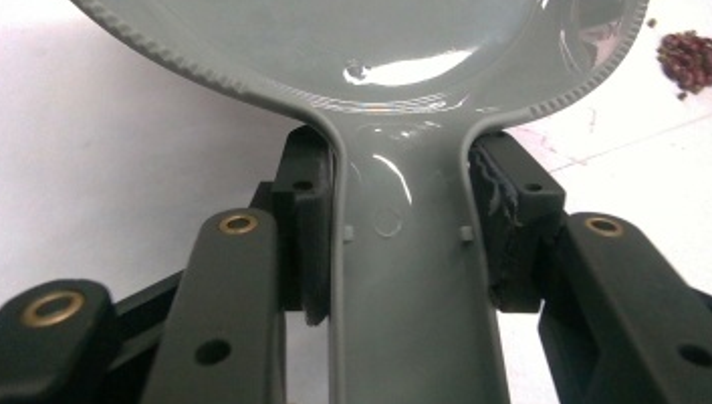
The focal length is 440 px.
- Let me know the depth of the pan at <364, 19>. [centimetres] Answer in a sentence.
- Seen from the camera, the pan at <364, 19> lies at a depth of 13.4 cm.
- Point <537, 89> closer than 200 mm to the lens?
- Yes.
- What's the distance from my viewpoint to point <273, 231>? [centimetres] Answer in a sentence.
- Point <273, 231> has a depth from the camera of 7.7 cm.
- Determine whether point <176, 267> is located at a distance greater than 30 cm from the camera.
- No.
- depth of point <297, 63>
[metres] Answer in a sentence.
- Along the camera's viewing axis, point <297, 63> is 0.125 m out.
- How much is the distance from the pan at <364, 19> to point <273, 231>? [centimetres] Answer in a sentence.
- The 3D distance between the pan at <364, 19> and point <273, 231> comes to 8.5 cm.
